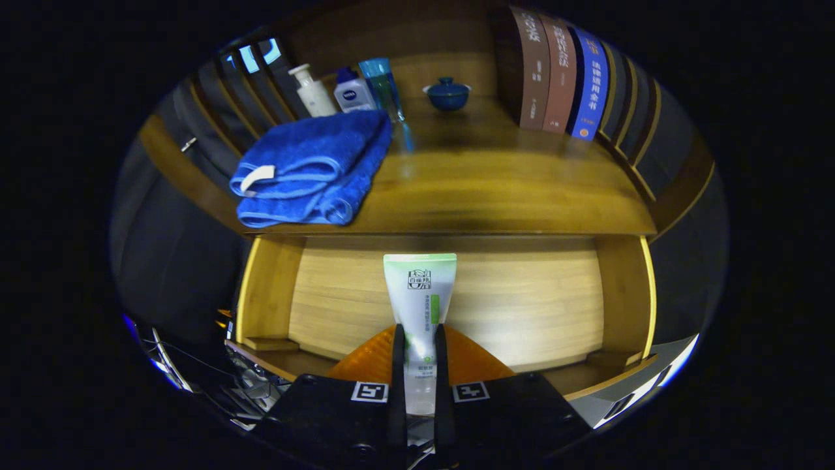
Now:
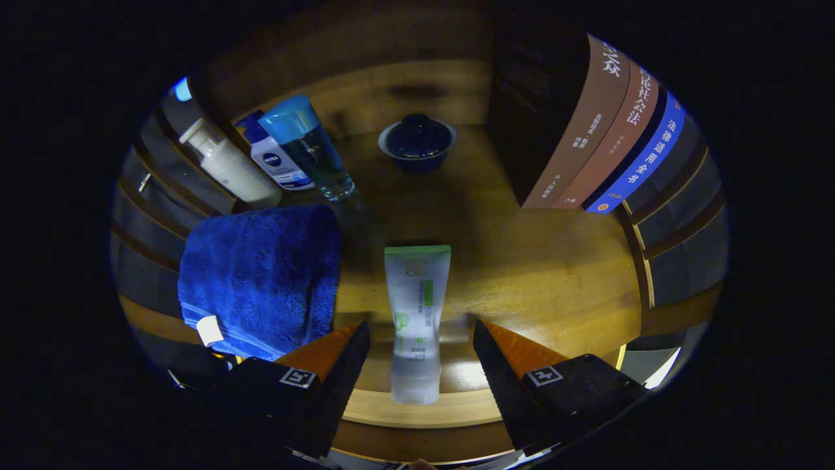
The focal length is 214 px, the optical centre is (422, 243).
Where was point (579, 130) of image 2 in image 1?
[532, 70]
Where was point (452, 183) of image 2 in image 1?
[471, 117]
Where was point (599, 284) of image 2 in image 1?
[591, 176]
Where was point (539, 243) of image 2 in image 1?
[533, 145]
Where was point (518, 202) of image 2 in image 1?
[517, 125]
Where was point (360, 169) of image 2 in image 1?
[412, 116]
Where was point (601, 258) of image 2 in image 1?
[589, 162]
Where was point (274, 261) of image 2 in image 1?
[350, 125]
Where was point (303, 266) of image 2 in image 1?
[369, 128]
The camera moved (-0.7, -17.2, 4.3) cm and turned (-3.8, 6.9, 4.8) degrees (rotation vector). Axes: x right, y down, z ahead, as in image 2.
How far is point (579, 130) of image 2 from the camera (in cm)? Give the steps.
Same point in image 1: (532, 70)
Lens distortion: too large to triangulate
Depth by eye ≈ 8.9 cm
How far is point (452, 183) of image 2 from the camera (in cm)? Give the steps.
Same point in image 1: (471, 117)
Lens distortion: too large to triangulate
Depth by eye ≈ 21.8 cm
